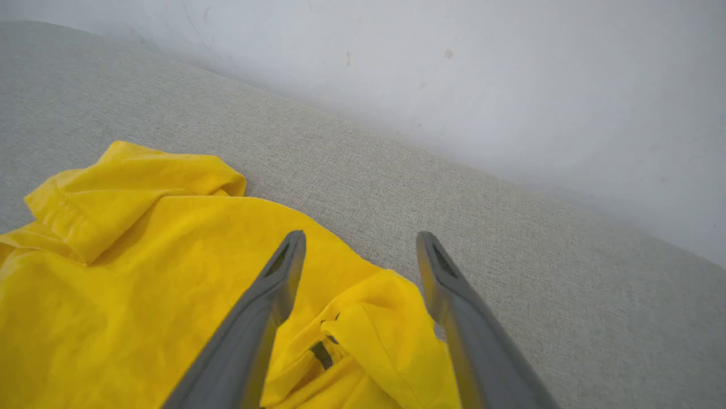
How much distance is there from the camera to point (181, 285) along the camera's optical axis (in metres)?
0.172

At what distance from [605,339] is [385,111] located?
0.341m

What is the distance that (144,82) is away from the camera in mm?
306

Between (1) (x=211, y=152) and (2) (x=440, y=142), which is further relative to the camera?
(2) (x=440, y=142)

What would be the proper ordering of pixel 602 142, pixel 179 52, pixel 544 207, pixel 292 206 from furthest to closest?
pixel 179 52
pixel 602 142
pixel 544 207
pixel 292 206

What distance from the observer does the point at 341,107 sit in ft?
1.392

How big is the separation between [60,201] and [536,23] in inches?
15.80

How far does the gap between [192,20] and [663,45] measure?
55.0cm

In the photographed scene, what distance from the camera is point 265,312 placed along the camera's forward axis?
7.4 centimetres

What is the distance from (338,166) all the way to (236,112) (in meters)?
0.127

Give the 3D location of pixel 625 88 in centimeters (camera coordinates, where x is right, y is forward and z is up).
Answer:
(26.6, 27.0, 11.5)

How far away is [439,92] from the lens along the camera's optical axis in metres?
0.350

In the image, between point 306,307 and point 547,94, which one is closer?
point 306,307

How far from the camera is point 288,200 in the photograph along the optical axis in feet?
0.765

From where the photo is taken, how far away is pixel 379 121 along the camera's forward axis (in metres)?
0.419

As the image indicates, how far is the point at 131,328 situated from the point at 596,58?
0.426 metres

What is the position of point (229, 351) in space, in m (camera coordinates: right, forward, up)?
(-0.029, 0.062, -0.033)

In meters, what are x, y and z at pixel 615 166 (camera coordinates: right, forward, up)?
(0.316, 0.339, 0.046)

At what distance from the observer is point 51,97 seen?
0.270m

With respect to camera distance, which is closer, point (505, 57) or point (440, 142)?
point (505, 57)

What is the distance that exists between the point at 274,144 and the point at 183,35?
31.5cm

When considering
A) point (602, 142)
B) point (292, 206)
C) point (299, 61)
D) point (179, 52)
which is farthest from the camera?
point (179, 52)

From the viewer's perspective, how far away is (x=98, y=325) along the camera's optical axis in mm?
153
